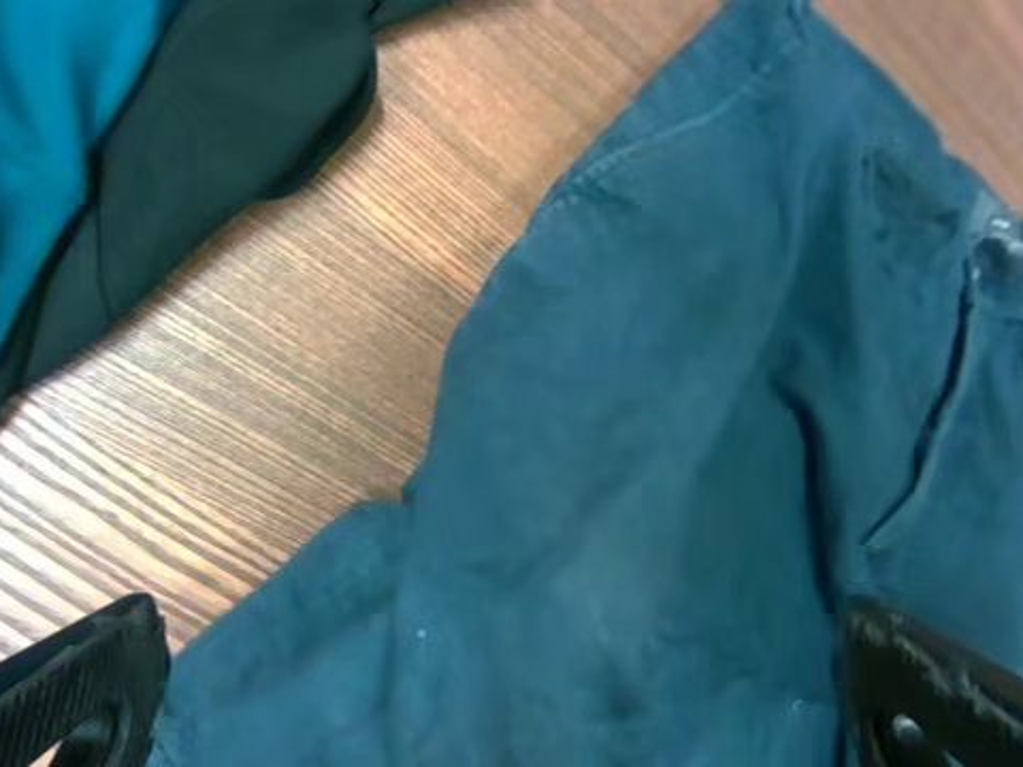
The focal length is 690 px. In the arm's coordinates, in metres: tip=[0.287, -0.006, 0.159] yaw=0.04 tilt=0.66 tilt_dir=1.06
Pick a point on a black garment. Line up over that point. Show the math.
Black garment: at (252, 96)
Spot straight below the gripper: (326, 517)
Offset right in the image ≈ -0.032 m
Offset up in the image ≈ 0.139 m
Image right, in the arm's axes = (cos(yaw), sin(yaw)) = (cos(0.04), sin(0.04)) = (0.999, 0.040)
Image up, in the arm's axes = (-sin(yaw), cos(yaw)) = (-0.040, 0.999)
Move = offset right × image right + offset up × image up = -0.032 × (0.999, 0.040) + 0.139 × (-0.040, 0.999) = (-0.038, 0.138) m
New position = tip + move = (0.287, -0.006) + (-0.038, 0.138) = (0.249, 0.132) m
Distance to move = √((-0.038)² + 0.138²) = 0.143 m
Lined up to begin with (within 0.02 m)? 0.143 ≥ 0.02, so no
